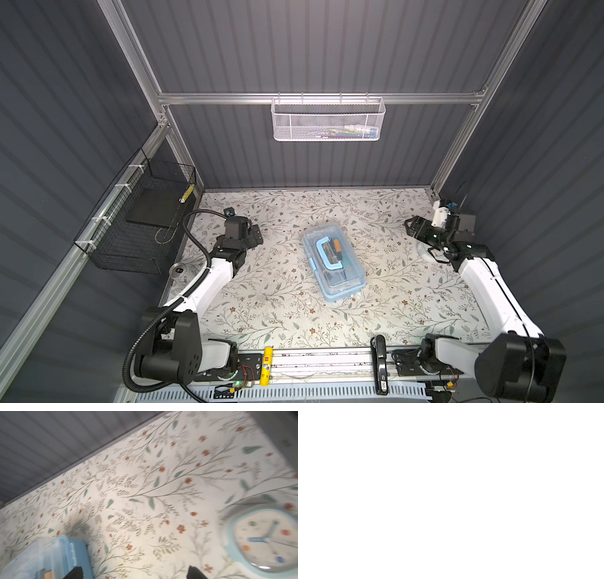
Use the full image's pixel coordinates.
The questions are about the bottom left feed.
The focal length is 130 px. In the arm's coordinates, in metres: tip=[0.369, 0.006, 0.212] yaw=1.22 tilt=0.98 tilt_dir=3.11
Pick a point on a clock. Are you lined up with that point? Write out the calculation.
Clock: pixel (270, 540)
Going straight down, the gripper lands at: (178, 567)
Gap right in the image ≈ 0.140 m
Gap up in the image ≈ 0.033 m
Image right, in the arm's axes = (cos(yaw), sin(yaw)) = (cos(1.22), sin(1.22)) = (0.344, 0.939)
Image up, in the arm's axes = (-sin(yaw), cos(yaw)) = (-0.939, 0.344)
Move = gap right · image right + gap up · image up = 0.140 · (0.344, 0.939) + 0.033 · (-0.939, 0.344) = (0.017, 0.143) m
Goal = tip + move = (0.369, 0.006) + (0.017, 0.143) = (0.386, 0.149) m
Length of the move = √(0.017² + 0.143²) = 0.144 m
Lined up (within 0.02 m)? 0.144 ≥ 0.02, so no
